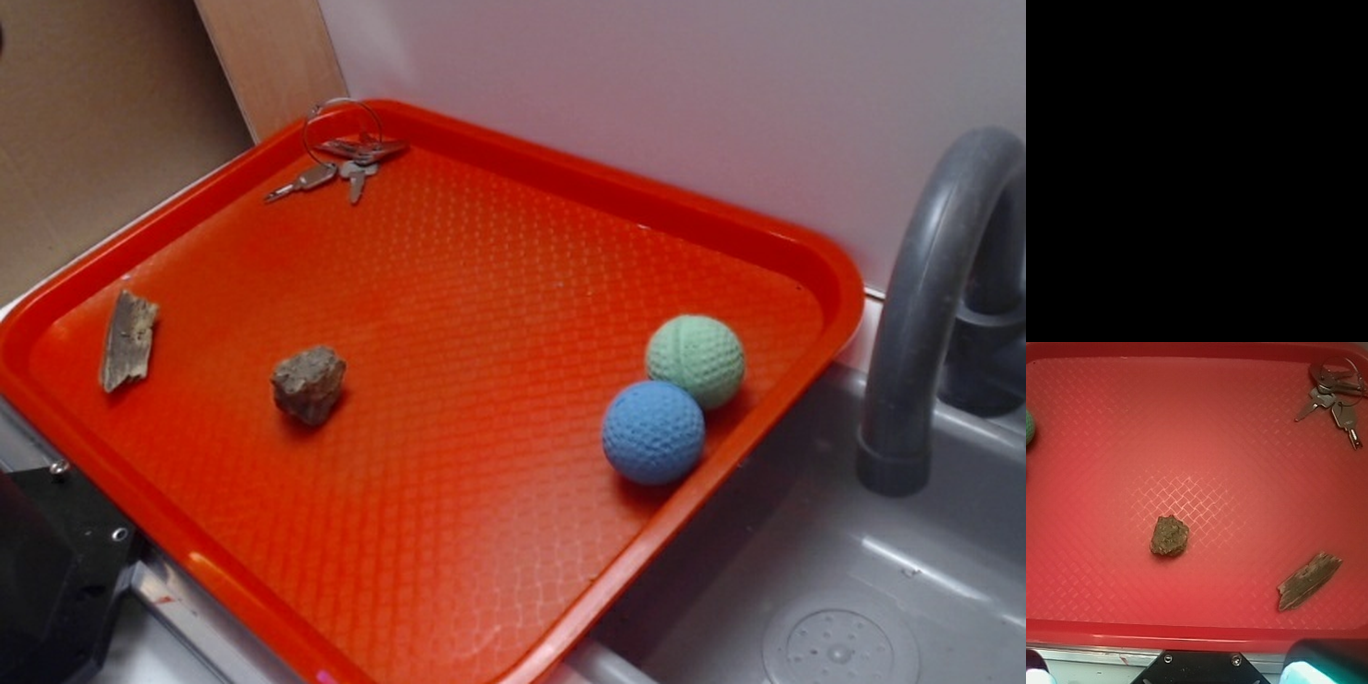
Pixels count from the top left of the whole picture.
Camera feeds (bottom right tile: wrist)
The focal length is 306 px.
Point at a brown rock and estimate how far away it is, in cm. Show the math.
Location: (1170, 536)
Edges: (1166, 556), (1174, 517)
Size in pixels = √((1174 - 1166)² + (556 - 517)²) = 40 px
Actual size ≈ 3.8 cm
Distance from the camera = focal length · actual size / size in pixels = 306 · 3.8 / 40 = 29.1 cm
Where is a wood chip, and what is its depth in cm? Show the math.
Location: (1309, 581)
Edges: (1279, 603), (1336, 557)
Size in pixels = √((1336 - 1279)² + (603 - 557)²) = 73 px
Actual size ≈ 6.9 cm
Distance from the camera = focal length · actual size / size in pixels = 306 · 6.9 / 73 = 28.9 cm
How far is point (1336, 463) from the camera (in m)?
0.292
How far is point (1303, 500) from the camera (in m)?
0.290
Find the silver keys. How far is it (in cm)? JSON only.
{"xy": [1331, 397], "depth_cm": 29.4}
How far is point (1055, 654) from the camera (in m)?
0.291
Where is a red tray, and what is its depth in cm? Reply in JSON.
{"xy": [1182, 632], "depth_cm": 27.6}
